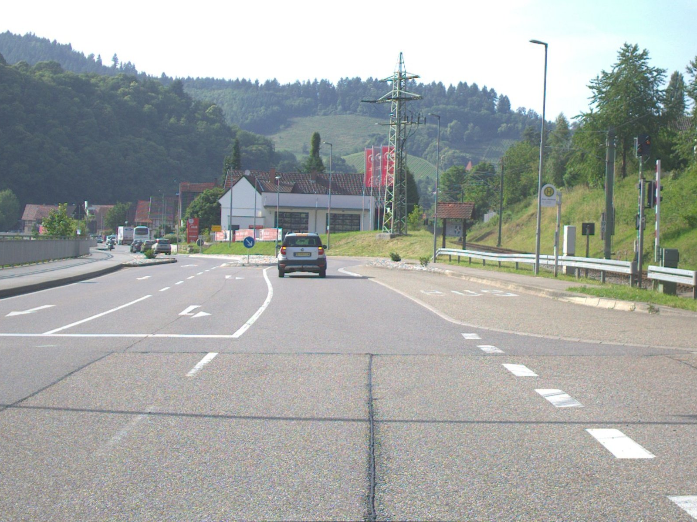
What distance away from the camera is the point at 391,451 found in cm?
1071

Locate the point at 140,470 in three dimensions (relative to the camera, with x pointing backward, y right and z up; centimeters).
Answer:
(-962, -134, -134)

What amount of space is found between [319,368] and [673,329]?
907 cm

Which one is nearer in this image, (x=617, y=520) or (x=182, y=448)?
(x=617, y=520)

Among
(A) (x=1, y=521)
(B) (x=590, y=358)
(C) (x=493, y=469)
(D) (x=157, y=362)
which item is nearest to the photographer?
(A) (x=1, y=521)

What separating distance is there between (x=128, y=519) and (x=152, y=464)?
6.16 ft

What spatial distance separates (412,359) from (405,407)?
16.0 feet

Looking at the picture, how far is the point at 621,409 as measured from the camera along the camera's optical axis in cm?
1323

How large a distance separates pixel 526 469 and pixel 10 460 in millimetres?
3437

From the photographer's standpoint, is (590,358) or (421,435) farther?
(590,358)

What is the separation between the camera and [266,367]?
55.9 feet

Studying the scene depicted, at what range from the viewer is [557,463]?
10.1 metres

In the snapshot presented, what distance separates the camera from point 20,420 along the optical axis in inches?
472

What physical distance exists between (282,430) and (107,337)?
1001cm

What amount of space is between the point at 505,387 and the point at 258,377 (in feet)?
8.74

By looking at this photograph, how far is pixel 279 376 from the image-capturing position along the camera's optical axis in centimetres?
1600

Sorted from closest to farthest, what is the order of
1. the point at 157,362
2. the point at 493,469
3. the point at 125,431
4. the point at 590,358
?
the point at 493,469 → the point at 125,431 → the point at 157,362 → the point at 590,358

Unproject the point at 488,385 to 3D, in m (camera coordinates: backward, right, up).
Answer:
(-15.29, 1.44, -1.27)

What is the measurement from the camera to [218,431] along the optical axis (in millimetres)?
11557

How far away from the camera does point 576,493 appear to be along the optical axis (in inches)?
354

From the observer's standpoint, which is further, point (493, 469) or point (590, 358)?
point (590, 358)

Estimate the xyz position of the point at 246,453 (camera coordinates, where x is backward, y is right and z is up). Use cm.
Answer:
(-1041, -71, -134)

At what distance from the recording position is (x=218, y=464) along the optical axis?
32.4 ft
